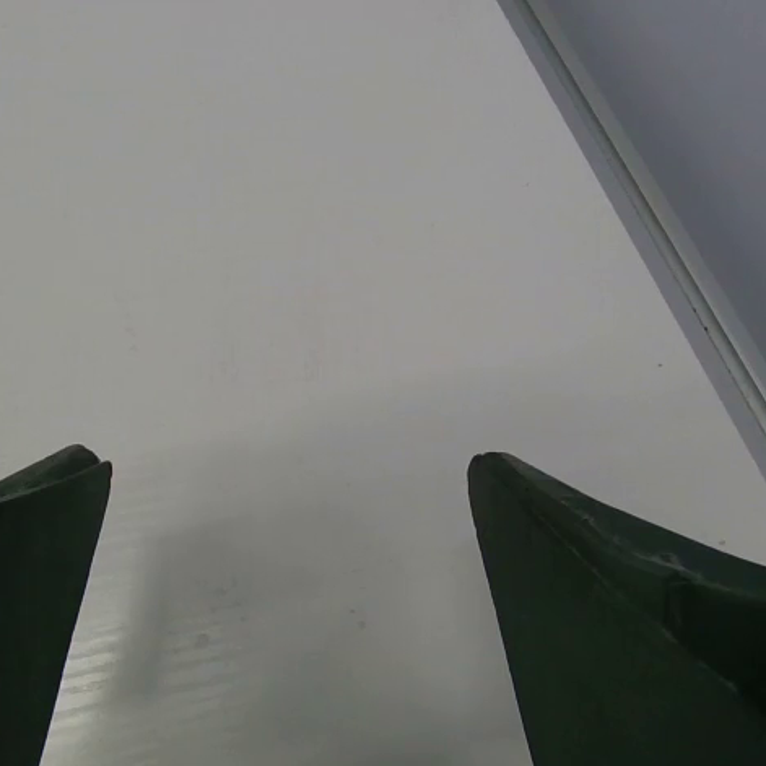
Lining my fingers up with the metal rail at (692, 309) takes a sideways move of 17.3 cm to the right.
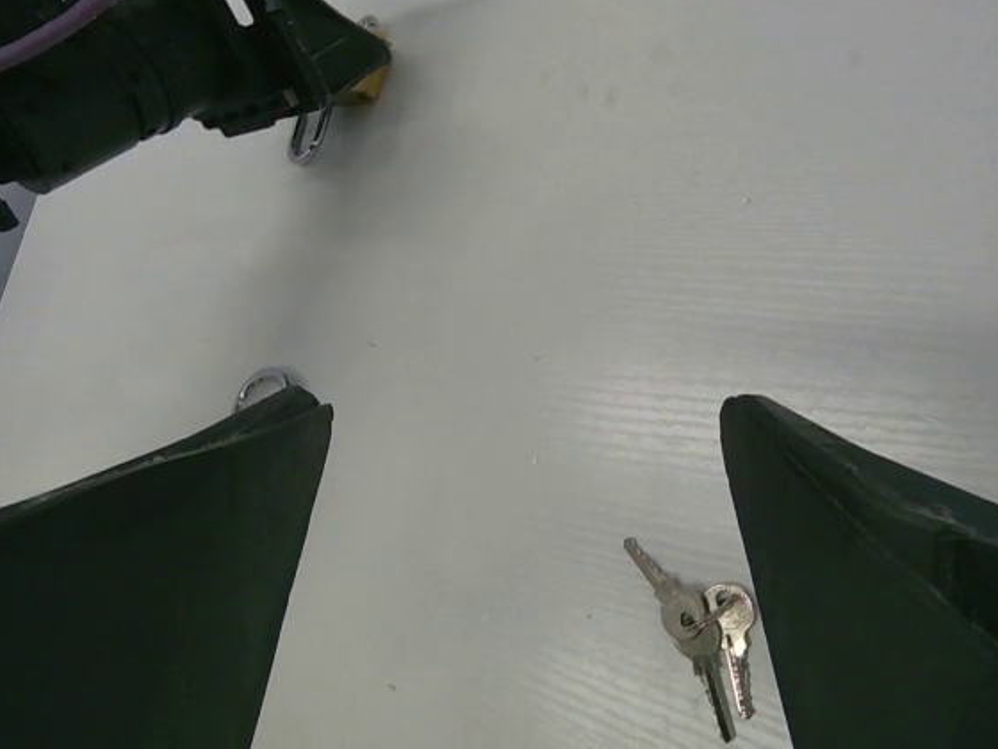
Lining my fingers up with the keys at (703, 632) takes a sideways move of 6.3 cm to the right.
